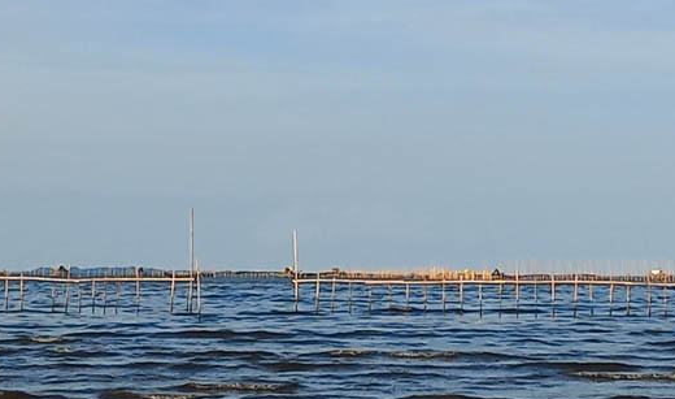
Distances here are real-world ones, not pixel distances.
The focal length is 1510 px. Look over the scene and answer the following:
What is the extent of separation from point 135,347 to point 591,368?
19.7 m

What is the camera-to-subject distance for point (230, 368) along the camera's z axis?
54609mm

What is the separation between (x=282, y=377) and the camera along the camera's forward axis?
51.6m

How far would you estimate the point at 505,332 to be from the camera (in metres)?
72.6

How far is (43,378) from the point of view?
49.6 meters

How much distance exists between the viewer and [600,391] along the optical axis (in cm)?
4683

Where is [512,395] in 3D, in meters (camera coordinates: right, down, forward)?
(5.34, 6.00, 45.98)

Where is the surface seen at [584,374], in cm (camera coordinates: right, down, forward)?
(862, 611, 5239)

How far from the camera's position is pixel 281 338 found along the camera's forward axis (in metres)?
68.8

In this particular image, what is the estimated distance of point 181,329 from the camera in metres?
74.2

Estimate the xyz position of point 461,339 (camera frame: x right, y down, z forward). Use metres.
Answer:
(5.60, 6.34, 67.90)

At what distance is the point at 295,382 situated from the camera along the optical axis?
1961 inches

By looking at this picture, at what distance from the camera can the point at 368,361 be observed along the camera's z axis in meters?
57.3
